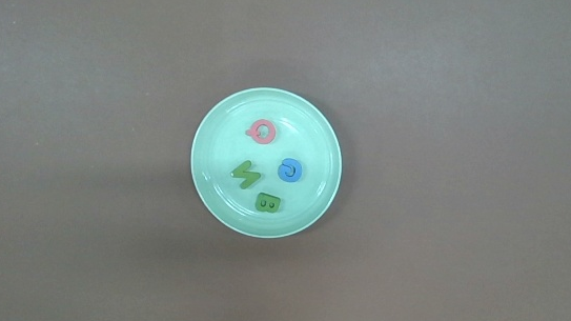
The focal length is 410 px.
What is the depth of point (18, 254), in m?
0.594
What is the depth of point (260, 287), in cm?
60.1
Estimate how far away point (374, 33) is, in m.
0.520
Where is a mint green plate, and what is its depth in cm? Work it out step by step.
Pixel: (266, 159)
Edges: (191, 162), (341, 162)
Apparent size = 341 - 191 = 150 px
Actual size ≈ 19.6 cm
Depth = focal length * actual size / apparent size = 410 * 19.6 / 150 = 53.6 cm
